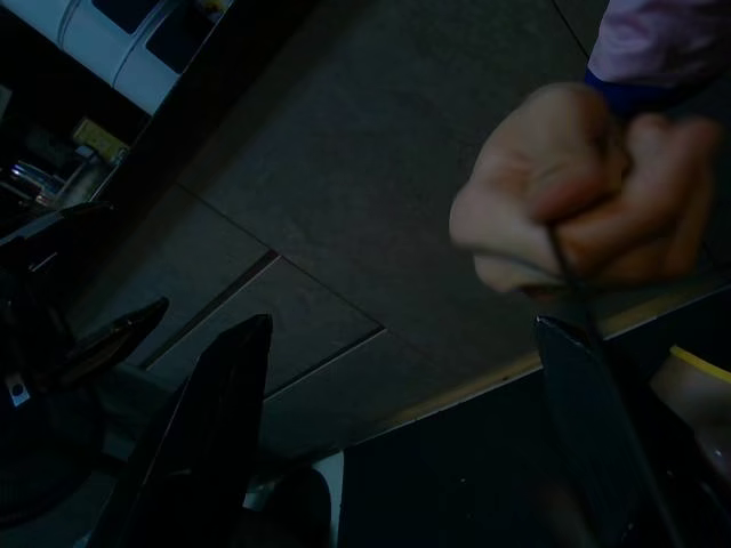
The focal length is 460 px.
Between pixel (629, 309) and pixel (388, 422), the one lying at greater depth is pixel (388, 422).
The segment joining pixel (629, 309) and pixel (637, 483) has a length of 89.8 centimeters.
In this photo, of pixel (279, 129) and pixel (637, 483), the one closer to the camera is pixel (637, 483).
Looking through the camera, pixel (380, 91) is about 55.1 centimeters away.
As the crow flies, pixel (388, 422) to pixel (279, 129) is 71.8 centimeters.
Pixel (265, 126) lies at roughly 57.9 centimeters from the camera.
